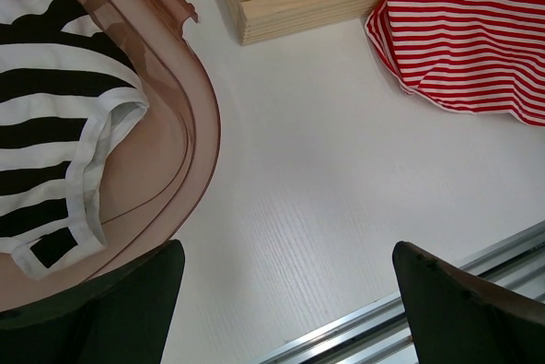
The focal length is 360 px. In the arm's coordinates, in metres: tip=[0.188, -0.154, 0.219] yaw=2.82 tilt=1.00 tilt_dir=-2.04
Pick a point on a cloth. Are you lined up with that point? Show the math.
Cloth: at (473, 45)
Where the gripper would land, going straight down: (243, 249)
Gap right in the picture ~ 0.250 m
Gap up in the picture ~ 0.235 m
Picture right, in the arm's axes = (cos(yaw), sin(yaw)) = (cos(2.82), sin(2.82)) = (-0.949, 0.316)
Picture up, in the arm's axes = (-sin(yaw), cos(yaw)) = (-0.316, -0.949)
Move = gap right * picture right + gap up * picture up = 0.250 * (-0.949, 0.316) + 0.235 * (-0.316, -0.949) = (-0.312, -0.144) m
Goal = tip + move = (0.188, -0.154) + (-0.312, -0.144) = (-0.124, -0.298) m
Distance to move = sqrt((-0.312)**2 + (-0.144)**2) = 0.344 m
Lined up (within 0.02 m)? 0.344 >= 0.02, so no
